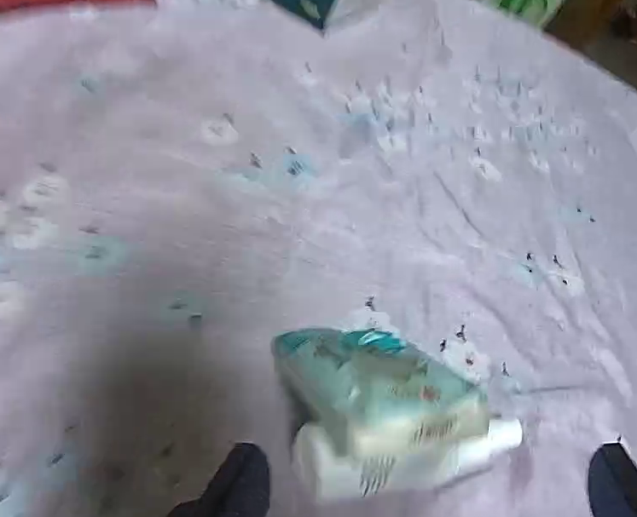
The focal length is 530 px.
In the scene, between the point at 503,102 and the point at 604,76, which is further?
the point at 604,76

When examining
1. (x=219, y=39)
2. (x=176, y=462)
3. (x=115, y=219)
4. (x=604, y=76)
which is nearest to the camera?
(x=176, y=462)

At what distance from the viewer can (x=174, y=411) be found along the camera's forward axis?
0.190 metres

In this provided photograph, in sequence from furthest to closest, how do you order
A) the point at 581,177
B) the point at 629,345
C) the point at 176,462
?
the point at 581,177, the point at 629,345, the point at 176,462

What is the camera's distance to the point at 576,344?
273 millimetres

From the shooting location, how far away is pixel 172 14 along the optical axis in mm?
345

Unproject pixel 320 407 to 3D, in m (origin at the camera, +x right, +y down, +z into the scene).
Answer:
(0.000, 0.049, 0.169)

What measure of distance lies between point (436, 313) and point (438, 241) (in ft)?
0.161

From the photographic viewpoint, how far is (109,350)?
0.646ft

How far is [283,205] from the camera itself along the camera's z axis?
0.880 ft

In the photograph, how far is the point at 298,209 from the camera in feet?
0.884

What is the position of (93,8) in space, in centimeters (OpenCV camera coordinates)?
(-17.1, -18.1, 32.7)

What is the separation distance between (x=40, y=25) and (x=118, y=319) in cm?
23.7

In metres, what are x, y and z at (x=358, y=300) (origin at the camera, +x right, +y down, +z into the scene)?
(0.019, 0.020, 0.247)

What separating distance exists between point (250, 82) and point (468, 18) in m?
0.312

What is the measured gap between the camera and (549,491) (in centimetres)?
21.0

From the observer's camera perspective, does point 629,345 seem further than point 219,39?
No

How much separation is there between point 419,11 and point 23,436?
1.586 ft

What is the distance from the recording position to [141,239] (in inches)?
9.10

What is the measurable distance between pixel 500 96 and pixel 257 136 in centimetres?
24.1

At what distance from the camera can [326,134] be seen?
1.028 ft

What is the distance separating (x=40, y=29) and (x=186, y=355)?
0.847 ft
